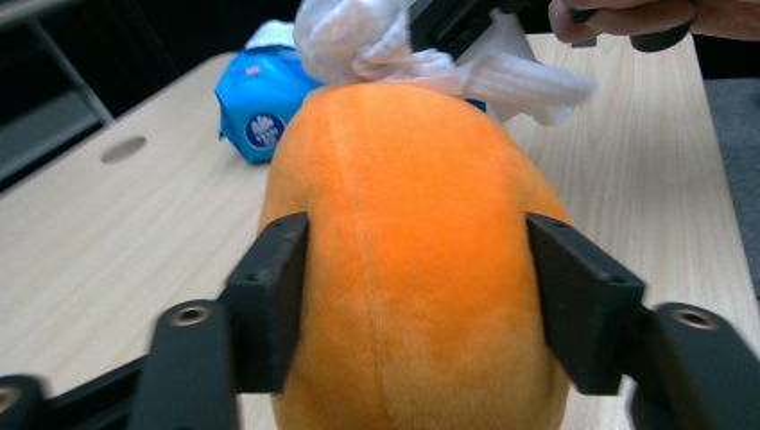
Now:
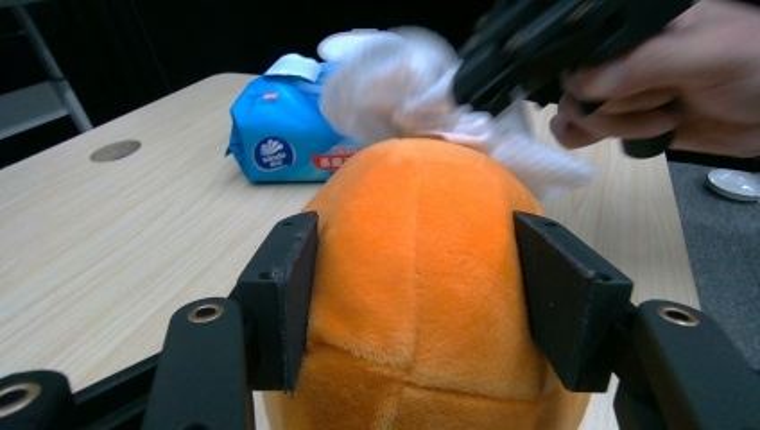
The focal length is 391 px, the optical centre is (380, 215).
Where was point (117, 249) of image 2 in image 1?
[129, 246]
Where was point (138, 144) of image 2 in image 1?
[144, 139]
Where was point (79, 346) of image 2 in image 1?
[100, 343]
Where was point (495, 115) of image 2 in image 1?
[461, 52]
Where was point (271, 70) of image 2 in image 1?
[252, 43]
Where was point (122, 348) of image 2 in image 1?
[137, 342]
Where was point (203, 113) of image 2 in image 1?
[203, 99]
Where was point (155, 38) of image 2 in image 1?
[160, 30]
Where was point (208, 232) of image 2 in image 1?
[212, 218]
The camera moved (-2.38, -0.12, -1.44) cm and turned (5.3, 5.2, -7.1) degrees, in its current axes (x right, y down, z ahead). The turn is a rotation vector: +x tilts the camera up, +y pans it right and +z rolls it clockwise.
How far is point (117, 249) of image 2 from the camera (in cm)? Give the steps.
Same point in image 1: (129, 246)
Lens distortion: small
Without the rotation = (129, 246) rotated by (-5.3, -5.2, 7.1) degrees = (69, 250)
Parallax in x = 69 - 117 = -48 px
Pixels from centre = 69 - 380 = -311 px
Depth = (focal length * move right - pixels from centre * move ahead) / parallax = (391 * (-2.38) - (-311) * (-1.44)) / (-48) = (-930.58 - 447.84) / (-48) = -1378.42 / (-48) = 28.7 cm
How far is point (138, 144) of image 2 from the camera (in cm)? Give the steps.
Same point in image 1: (144, 139)
Lens distortion: small
Without the rotation = (144, 139) rotated by (-5.3, -5.2, 7.1) degrees = (107, 141)
Parallax in x = 107 - 138 = -31 px
Pixels from centre = 107 - 380 = -273 px
Depth = (focal length * move right - pixels from centre * move ahead) / parallax = (391 * (-2.38) - (-273) * (-1.44)) / (-31) = (-930.58 - 393.12) / (-31) = -1323.7 / (-31) = 42.7 cm
